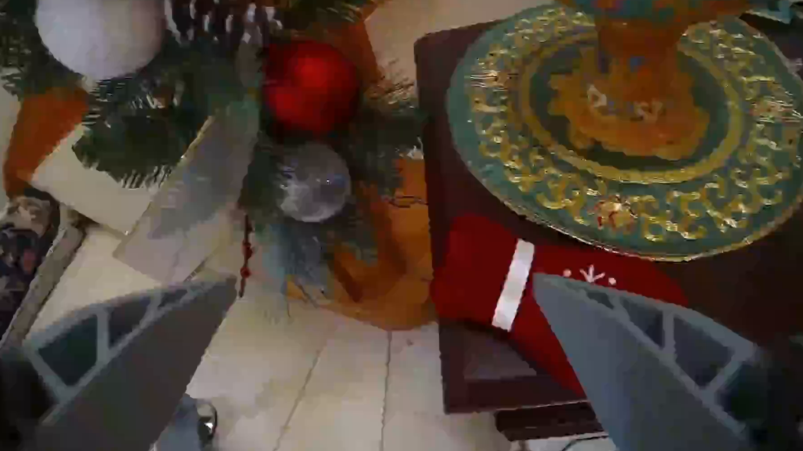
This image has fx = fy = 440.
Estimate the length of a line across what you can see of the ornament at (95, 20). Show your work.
Physical size ≈ 6.7 cm
Endpoints: (37, 0), (161, 43)
Size in the image = sqrt((161 - 37)^2 + (43 - 0)^2) = 131 px
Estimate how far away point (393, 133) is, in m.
0.390
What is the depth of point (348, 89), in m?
0.324
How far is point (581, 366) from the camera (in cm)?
8.7
